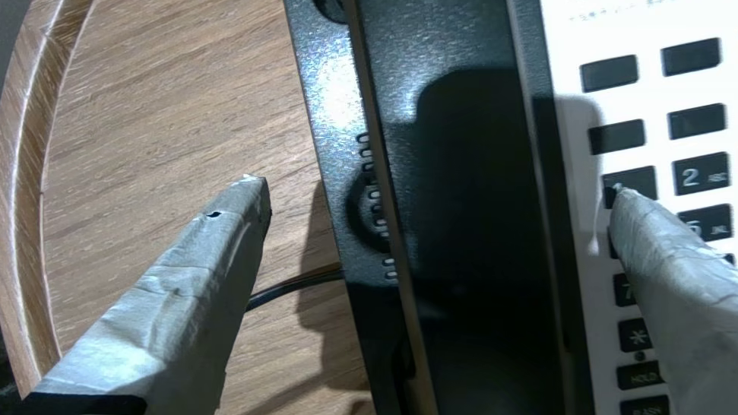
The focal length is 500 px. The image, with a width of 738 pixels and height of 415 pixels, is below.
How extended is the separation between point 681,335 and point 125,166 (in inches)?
7.83

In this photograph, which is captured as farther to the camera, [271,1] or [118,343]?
[271,1]

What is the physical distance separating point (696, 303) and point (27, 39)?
9.25 inches

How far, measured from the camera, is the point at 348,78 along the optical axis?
0.447 feet

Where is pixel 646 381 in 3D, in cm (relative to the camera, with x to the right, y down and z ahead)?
(8.3, 5.2, 14.0)

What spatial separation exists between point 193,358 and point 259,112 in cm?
12.7

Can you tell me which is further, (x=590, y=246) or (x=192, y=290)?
(x=590, y=246)

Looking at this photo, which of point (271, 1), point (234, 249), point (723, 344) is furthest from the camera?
point (271, 1)

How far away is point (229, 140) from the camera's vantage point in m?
0.20

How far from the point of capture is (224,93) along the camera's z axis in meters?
0.20

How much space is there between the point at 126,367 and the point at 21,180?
0.528 feet

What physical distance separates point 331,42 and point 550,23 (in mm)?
58

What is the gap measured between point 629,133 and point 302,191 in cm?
11.9

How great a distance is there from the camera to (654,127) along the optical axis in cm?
12.6

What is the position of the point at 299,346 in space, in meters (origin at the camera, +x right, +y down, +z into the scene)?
(-0.028, 0.057, 0.202)

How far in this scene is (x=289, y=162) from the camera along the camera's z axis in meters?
0.20

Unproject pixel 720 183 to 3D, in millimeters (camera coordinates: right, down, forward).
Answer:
(94, -7, 125)

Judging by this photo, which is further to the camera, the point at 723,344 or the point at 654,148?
the point at 654,148

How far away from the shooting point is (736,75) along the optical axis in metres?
0.12

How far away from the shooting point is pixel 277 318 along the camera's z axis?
202 millimetres

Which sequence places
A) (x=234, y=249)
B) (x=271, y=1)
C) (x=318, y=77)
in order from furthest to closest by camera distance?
(x=271, y=1)
(x=318, y=77)
(x=234, y=249)

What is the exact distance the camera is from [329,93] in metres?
0.14

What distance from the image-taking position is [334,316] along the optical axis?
200 mm
